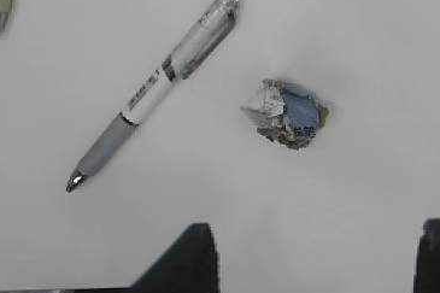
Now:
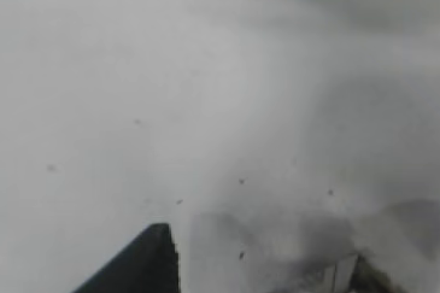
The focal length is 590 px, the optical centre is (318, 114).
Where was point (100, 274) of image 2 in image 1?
on the gripper
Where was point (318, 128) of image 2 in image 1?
out of view
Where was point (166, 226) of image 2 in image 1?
on the gripper
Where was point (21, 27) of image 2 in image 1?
out of view
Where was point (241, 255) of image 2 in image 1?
out of view
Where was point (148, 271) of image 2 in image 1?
on the gripper
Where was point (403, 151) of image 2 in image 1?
out of view
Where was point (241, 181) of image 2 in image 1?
out of view
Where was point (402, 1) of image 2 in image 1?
out of view
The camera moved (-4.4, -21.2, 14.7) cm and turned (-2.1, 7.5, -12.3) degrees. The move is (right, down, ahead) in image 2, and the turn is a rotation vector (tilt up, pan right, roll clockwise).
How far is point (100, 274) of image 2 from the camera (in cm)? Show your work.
In image 1: it moves with the camera, so can't triangulate
Depth: about 9.6 cm
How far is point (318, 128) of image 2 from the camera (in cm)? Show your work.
In image 1: out of view, so can't triangulate
Depth: about 12.5 cm
